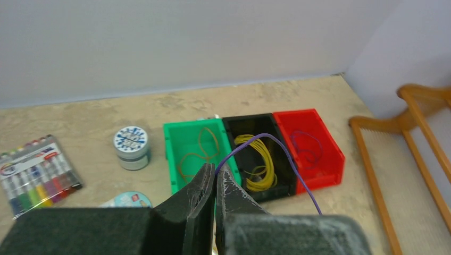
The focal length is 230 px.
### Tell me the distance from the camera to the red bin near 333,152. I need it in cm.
50.8 cm

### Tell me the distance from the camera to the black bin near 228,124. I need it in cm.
48.7 cm

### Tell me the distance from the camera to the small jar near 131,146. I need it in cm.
41.3 cm

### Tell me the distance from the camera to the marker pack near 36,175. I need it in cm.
40.6 cm

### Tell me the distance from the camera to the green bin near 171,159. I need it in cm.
40.4 cm

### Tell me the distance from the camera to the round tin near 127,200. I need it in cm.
42.3 cm

